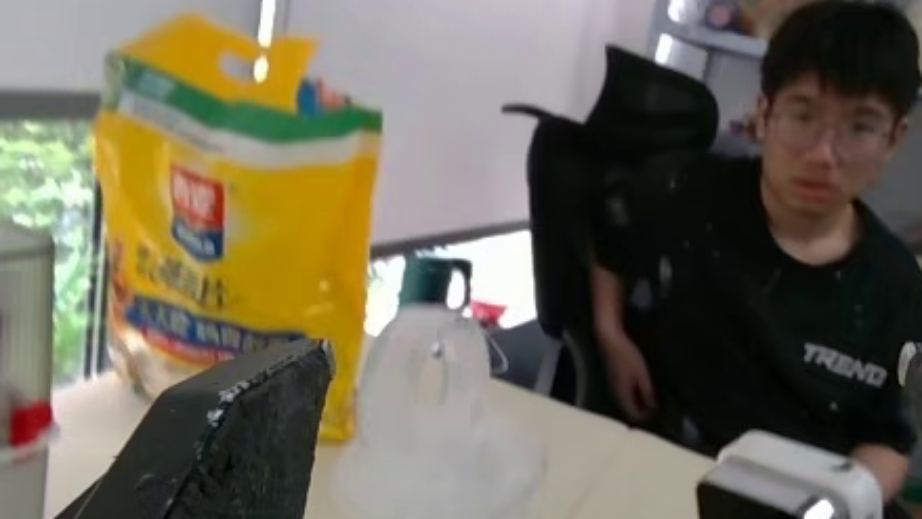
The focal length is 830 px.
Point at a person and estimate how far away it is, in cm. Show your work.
Position in the image: (815, 293)
Opposite edges: (588, 270), (909, 249)
Size in the image = sqrt((909 - 588)^2 + (270 - 249)^2) = 322 px
Physical size ≈ 43.7 cm
Distance from the camera = focal length * physical size / size in the image = 830 * 43.7 / 322 = 112.6 cm
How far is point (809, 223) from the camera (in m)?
1.03
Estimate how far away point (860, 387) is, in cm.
106.4
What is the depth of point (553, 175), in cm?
116.7
